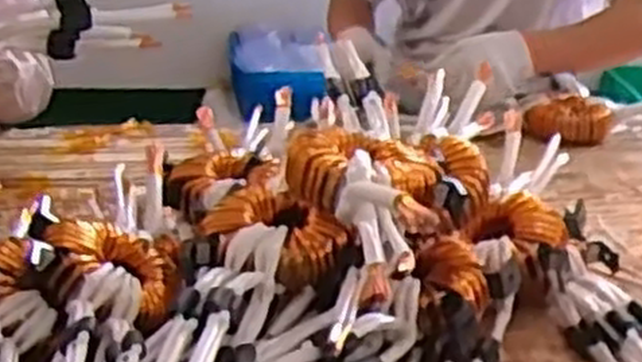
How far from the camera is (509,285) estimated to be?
80.1cm

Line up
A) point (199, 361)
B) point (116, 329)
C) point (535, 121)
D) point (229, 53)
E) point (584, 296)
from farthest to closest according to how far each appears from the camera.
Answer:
1. point (229, 53)
2. point (535, 121)
3. point (584, 296)
4. point (116, 329)
5. point (199, 361)

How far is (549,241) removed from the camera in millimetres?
877

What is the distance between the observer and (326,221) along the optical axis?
759 mm

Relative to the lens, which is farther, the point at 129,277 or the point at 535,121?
the point at 535,121

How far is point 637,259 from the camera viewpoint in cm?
101.5

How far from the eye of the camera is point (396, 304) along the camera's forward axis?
77.2cm

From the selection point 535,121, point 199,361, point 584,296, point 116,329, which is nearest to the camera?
point 199,361

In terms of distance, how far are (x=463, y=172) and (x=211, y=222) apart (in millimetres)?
229

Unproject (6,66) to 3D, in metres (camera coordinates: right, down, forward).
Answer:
(-0.392, -0.142, 1.175)

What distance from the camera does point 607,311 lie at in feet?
2.726

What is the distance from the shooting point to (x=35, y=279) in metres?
0.747

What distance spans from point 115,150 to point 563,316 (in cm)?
58.8

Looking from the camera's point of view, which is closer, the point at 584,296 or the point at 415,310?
the point at 415,310

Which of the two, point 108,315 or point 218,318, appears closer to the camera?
point 218,318

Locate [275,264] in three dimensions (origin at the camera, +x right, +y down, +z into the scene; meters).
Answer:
(-0.035, 0.064, 0.727)

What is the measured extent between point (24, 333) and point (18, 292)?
0.114 ft

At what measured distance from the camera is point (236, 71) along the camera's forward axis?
9.455ft

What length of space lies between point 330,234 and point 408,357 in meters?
0.124

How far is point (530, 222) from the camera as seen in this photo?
0.901 m

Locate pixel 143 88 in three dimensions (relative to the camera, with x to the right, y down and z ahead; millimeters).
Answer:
(-538, -281, 2872)

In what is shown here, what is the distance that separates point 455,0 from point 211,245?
885 mm

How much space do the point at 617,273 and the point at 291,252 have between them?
0.381m
